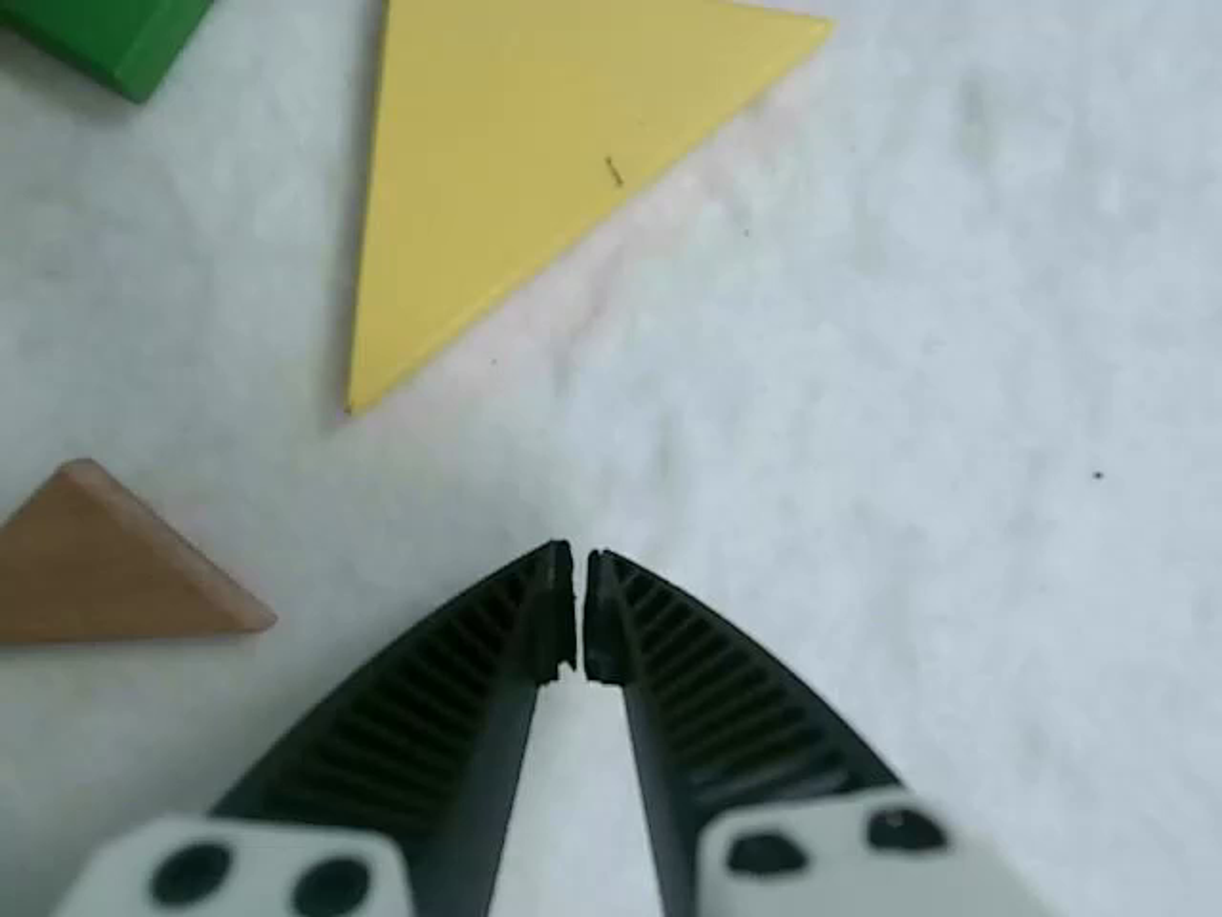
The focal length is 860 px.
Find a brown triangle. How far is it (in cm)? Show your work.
Position in the image: (107, 574)
Edges: (132, 493), (137, 638)
Size in the image = sqrt((137 - 132)^2 + (638 - 493)^2) = 145 px
Physical size: about 1.9 cm
Distance = focal length * physical size / size in the image = 860 * 1.9 / 145 = 11.3 cm
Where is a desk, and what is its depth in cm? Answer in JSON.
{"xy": [955, 383], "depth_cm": 14.1}
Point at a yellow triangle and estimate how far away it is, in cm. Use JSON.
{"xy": [516, 153], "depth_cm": 13.1}
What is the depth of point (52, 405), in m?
0.12
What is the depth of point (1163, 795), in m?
0.14
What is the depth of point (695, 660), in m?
0.10
